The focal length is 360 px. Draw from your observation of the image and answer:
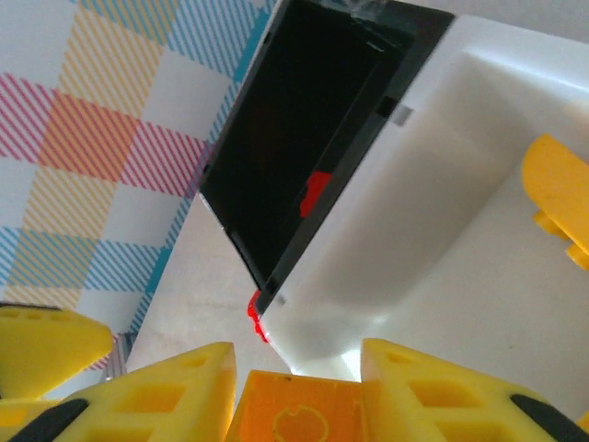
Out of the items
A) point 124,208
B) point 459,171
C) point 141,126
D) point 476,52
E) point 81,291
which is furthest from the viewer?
point 81,291

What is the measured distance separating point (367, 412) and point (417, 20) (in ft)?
0.42

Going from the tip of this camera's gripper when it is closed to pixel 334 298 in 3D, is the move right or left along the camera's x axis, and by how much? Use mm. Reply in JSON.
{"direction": "right", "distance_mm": 19}

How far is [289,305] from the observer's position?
15.6cm

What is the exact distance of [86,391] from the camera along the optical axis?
0.216 ft

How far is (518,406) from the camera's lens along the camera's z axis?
0.195ft

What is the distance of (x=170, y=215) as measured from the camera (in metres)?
0.52

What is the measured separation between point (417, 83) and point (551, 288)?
102mm

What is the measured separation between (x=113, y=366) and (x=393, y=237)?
0.58 meters

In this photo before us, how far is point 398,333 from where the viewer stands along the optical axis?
200 mm

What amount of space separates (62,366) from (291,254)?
0.15 m

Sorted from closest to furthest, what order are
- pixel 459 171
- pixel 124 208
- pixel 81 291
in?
pixel 459 171
pixel 124 208
pixel 81 291

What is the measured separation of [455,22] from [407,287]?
0.415 feet

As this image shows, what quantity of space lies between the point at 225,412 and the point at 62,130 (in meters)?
0.42

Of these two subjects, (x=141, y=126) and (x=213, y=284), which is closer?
(x=213, y=284)

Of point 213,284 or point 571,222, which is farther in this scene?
point 213,284

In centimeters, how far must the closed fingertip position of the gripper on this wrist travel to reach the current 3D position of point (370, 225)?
6.8

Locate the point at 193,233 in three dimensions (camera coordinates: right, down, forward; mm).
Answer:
(-115, 13, 431)

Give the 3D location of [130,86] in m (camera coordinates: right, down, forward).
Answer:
(-0.183, -0.155, 0.410)

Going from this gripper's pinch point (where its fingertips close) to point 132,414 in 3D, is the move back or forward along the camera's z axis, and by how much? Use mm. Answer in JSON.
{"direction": "back", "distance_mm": 34}

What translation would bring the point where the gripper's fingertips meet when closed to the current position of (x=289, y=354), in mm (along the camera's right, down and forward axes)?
(-2, 29, 84)

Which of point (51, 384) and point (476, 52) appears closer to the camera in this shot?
point (476, 52)

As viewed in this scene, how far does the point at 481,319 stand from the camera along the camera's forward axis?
167mm

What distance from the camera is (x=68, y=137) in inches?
16.02

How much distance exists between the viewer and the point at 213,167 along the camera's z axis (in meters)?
0.24

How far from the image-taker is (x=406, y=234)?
0.518 feet

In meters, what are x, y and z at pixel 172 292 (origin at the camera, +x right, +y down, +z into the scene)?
(-0.146, 0.087, 0.448)
